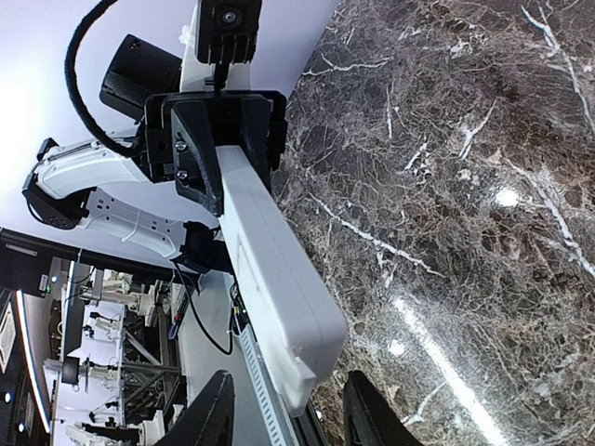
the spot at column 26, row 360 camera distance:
3.40 m
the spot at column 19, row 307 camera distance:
3.63 m
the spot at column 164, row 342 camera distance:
3.36 m
